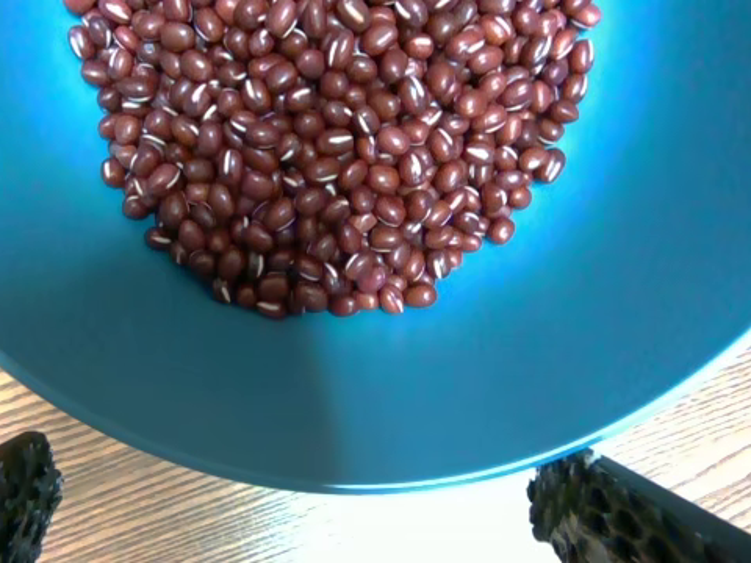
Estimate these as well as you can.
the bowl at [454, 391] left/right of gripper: Right.
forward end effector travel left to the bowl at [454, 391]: 0.011 m.
